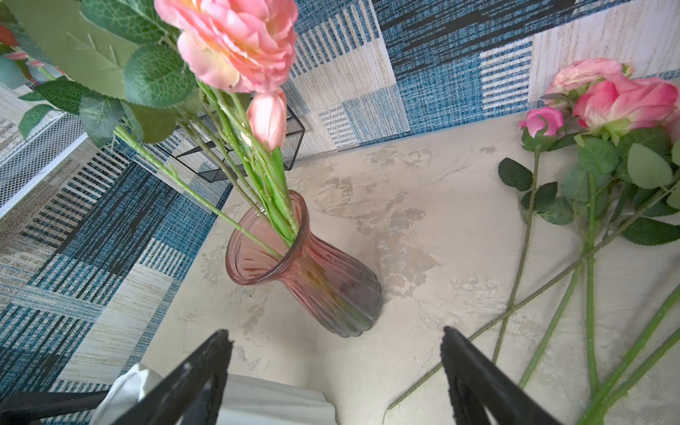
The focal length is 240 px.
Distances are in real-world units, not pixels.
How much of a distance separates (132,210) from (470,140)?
0.82 metres

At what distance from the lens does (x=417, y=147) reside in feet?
1.62

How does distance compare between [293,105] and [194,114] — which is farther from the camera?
[293,105]

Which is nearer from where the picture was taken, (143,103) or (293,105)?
(143,103)

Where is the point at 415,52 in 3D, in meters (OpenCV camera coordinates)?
(0.140, -0.259, 0.421)

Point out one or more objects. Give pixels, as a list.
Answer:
- pink glass vase (324, 283)

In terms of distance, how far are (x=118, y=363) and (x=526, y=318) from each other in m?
0.86

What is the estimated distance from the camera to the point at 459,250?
34.7 centimetres

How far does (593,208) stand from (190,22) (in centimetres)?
41.2

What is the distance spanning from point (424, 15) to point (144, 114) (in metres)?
0.41

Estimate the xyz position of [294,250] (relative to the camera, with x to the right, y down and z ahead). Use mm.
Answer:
(-35, 33, 205)

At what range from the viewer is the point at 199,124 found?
0.670 feet

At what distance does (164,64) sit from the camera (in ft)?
0.44

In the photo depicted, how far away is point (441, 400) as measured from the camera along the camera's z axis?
27.1cm

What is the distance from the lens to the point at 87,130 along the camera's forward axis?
182mm

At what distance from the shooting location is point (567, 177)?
308 millimetres

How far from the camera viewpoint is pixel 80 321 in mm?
545
